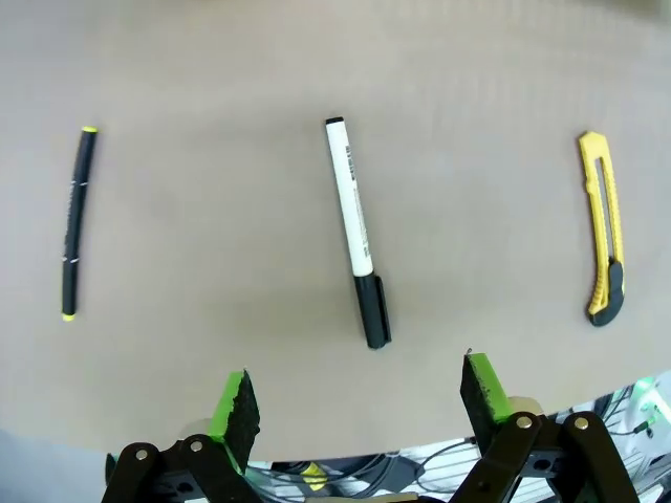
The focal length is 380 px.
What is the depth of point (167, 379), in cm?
24.3
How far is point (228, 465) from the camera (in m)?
0.09
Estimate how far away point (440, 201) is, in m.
0.21
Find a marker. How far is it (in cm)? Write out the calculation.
Pixel: (369, 283)
Opposite edges: (336, 117), (381, 347)
Span in pixels = √((381 − 336)² + (347 − 117)²) = 234 px
Actual span ≈ 13.8 cm
Depth = focal length × actual span / span in pixels = 380 × 13.8 / 234 = 22.4 cm
